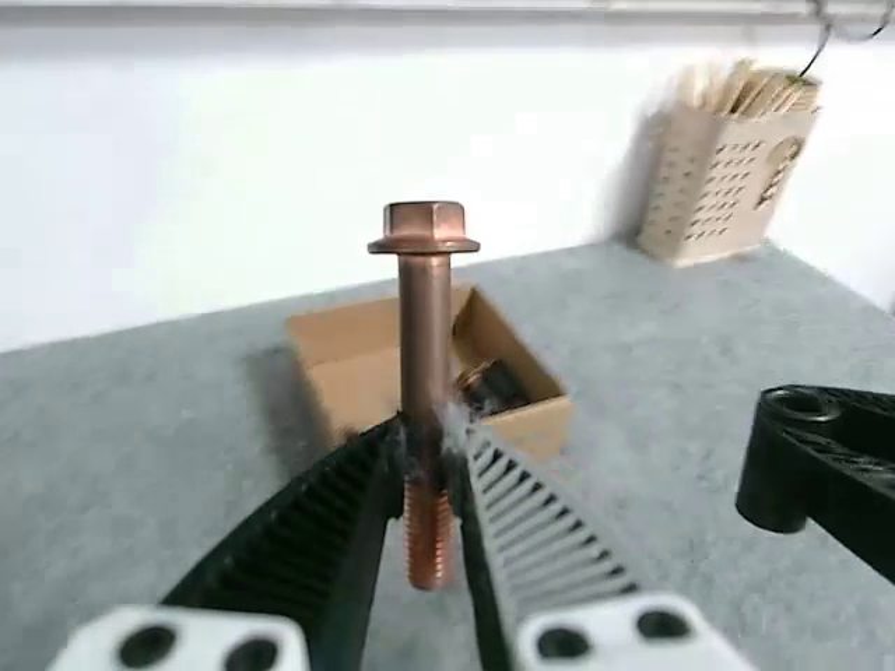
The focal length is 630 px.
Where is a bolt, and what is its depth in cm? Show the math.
Location: (424, 337)
Endpoints: (423, 201), (423, 589)
Apparent size = 589 - 201 = 388 px
True size ≈ 8.0 cm
Distance = focal length · true size / apparent size = 630 · 8.0 / 388 = 13.0 cm
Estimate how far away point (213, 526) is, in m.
0.369
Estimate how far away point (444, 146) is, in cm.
53.5
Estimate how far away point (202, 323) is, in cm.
52.2
